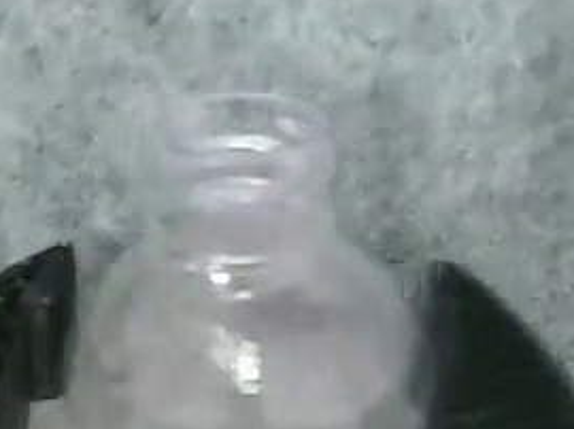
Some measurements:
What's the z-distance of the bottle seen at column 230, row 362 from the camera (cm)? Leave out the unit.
12.4

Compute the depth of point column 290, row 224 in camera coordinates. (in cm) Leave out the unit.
12.2

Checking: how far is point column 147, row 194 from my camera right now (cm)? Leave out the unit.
12.4

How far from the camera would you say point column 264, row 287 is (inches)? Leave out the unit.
4.8

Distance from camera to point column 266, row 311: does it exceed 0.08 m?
yes

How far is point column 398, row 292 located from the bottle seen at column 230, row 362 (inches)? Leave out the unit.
0.9

